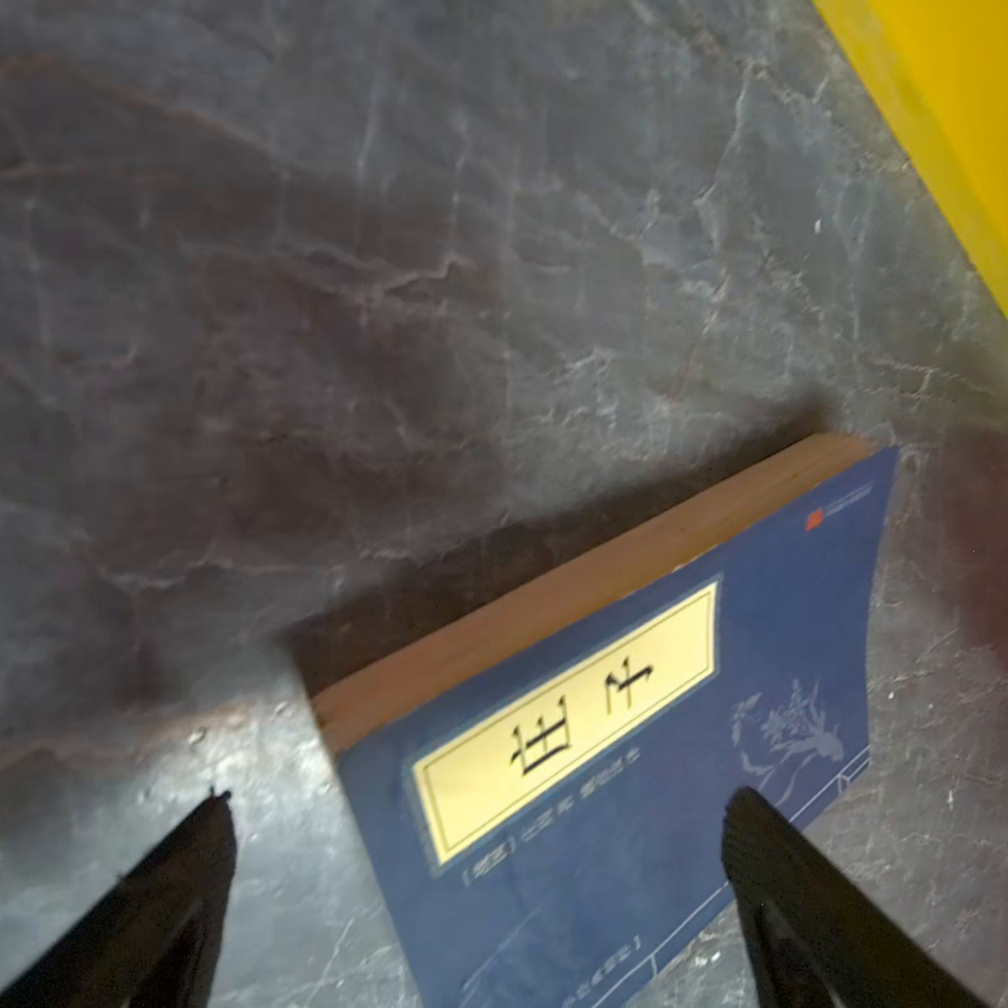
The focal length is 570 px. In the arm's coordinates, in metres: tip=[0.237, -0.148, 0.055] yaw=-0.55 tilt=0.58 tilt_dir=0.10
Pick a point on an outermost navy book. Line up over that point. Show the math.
Outermost navy book: at (539, 800)
Spot straight below the gripper: (416, 750)
Gap right in the image: about 0.036 m
Gap up in the image: about -0.026 m
Image right, in the arm's axes = (cos(yaw), sin(yaw)) = (cos(-0.55), sin(-0.55)) = (0.853, -0.523)
Image up, in the arm's axes = (-sin(yaw), cos(yaw)) = (0.523, 0.853)
Move = gap right * image right + gap up * image up = 0.036 * (0.853, -0.523) + (-0.026) * (0.523, 0.853) = (0.017, -0.041) m
Target = tip + move = (0.237, -0.148) + (0.017, -0.041) = (0.254, -0.189) m
Distance to move = sqrt(0.017^2 + (-0.041)^2) = 0.044 m
Already lined up (within 0.02 m)? 0.044 >= 0.02, so no
